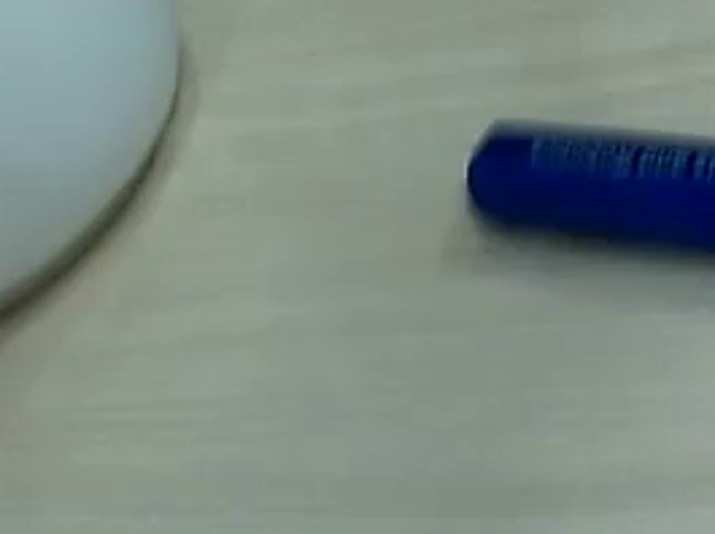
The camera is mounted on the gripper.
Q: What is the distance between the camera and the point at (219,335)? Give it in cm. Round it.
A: 19
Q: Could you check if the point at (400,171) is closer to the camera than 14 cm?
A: No.
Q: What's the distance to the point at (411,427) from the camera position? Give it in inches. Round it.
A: 7
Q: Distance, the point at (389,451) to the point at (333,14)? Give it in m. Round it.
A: 0.09
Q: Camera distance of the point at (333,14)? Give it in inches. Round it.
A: 9
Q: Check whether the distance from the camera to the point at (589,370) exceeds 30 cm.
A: No.
